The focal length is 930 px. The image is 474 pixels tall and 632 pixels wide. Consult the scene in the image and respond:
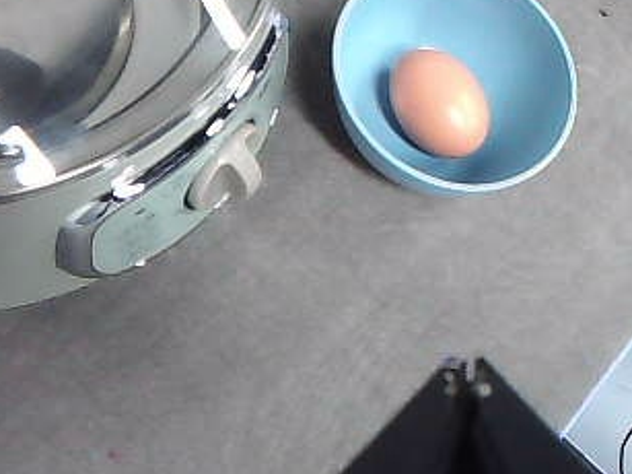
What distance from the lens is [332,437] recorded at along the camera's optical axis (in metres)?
0.426

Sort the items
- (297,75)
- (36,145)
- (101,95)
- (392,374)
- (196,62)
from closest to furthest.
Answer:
(36,145) < (196,62) < (101,95) < (392,374) < (297,75)

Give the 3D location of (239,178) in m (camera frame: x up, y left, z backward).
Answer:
(0.022, 0.028, -0.358)

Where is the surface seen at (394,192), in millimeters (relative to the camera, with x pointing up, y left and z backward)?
(22, -39, -467)

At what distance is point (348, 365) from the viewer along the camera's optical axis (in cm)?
43.7

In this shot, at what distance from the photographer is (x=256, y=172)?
360 millimetres

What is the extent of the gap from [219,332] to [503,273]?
0.141 m

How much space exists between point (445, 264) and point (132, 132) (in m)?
0.196

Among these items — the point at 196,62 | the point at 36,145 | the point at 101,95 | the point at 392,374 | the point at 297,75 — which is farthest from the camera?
the point at 297,75

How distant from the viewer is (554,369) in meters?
0.451

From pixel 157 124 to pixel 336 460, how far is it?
18.4 cm

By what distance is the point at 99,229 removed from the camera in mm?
334

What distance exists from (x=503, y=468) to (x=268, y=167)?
37.1 centimetres

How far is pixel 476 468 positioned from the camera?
0.107 meters

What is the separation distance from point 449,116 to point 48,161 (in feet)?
0.670

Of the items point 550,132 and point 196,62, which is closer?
point 196,62

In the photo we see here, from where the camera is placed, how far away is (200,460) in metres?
0.415

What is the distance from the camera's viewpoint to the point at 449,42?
476 millimetres

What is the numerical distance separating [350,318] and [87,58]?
163 millimetres

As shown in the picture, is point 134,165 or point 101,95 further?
point 101,95

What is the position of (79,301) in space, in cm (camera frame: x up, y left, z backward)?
(-2.8, 10.0, -42.8)

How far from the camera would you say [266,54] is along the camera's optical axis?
0.355m

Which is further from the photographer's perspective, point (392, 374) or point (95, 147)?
point (392, 374)
